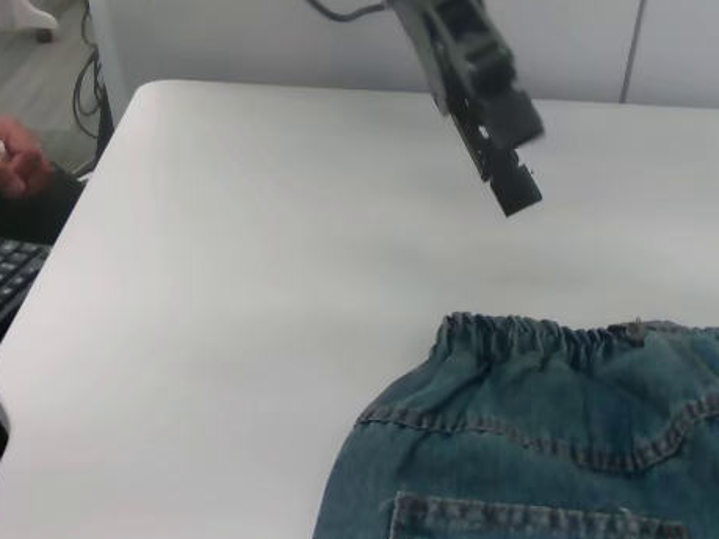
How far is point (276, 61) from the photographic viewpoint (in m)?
0.784

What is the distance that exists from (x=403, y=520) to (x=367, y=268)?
0.670ft

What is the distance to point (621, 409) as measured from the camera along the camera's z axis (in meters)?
0.422

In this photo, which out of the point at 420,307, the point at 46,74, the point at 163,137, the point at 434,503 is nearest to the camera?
the point at 434,503

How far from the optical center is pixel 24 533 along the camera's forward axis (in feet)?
1.217

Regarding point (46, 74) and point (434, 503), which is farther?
point (46, 74)

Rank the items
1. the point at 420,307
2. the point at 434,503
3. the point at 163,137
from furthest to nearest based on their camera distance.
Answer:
1. the point at 163,137
2. the point at 420,307
3. the point at 434,503

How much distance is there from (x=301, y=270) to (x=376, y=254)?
47 mm

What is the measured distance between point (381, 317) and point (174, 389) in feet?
0.381

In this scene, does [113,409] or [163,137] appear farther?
[163,137]

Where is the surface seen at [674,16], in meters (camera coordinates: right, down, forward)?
(0.241, -0.193, 0.729)

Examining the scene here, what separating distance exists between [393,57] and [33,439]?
46.2 centimetres

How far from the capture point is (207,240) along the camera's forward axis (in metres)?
0.567

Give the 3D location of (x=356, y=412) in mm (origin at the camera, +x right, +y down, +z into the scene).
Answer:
(-1, 66, 436)

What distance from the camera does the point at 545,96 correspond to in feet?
2.535

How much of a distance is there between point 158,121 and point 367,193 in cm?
18.7

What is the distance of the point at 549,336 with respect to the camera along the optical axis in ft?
1.519

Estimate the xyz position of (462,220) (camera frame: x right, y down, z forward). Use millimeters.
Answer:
(65, -31, 595)

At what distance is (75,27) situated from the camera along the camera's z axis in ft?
9.993

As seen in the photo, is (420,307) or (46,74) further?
(46,74)

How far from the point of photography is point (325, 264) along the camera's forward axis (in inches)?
21.53

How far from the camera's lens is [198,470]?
40.2 cm

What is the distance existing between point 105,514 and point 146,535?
0.021 m
